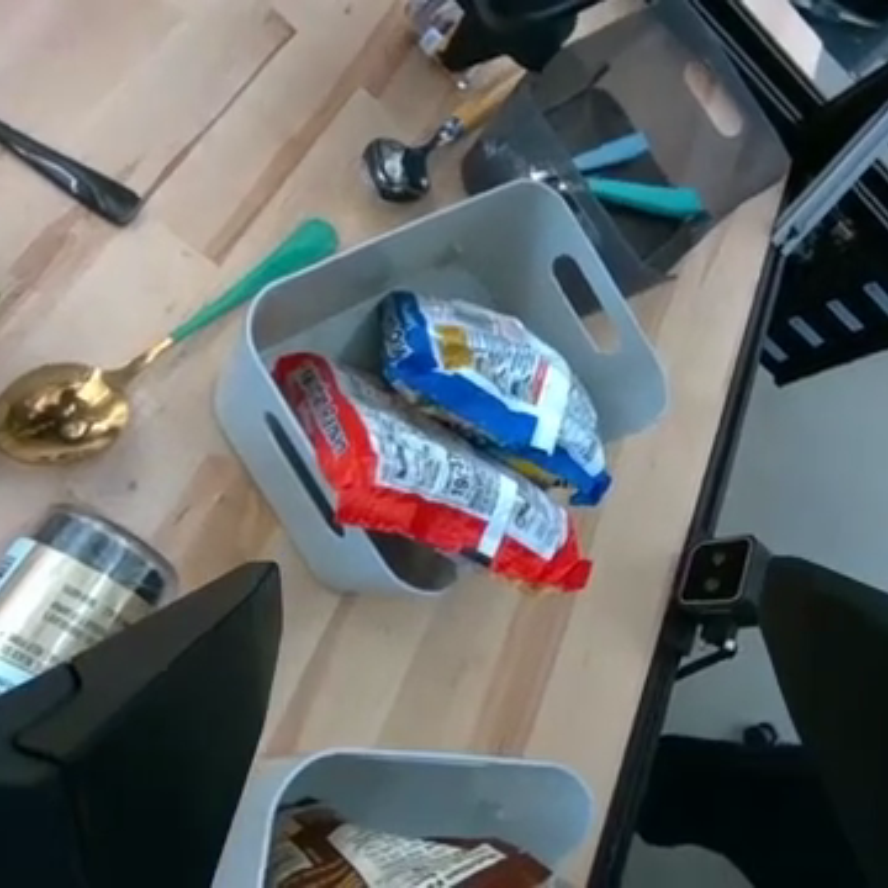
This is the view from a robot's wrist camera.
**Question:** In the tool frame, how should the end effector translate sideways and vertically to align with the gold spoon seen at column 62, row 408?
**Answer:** Move 16.0 centimetres left and 3.4 centimetres down.

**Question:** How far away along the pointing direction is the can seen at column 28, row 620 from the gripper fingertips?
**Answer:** 12.5 centimetres ahead.

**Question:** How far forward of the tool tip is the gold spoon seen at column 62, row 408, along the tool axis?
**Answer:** I'd say 19.7 centimetres.

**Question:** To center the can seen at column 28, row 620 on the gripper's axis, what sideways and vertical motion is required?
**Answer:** Shift 14.7 centimetres left and 8.3 centimetres down.

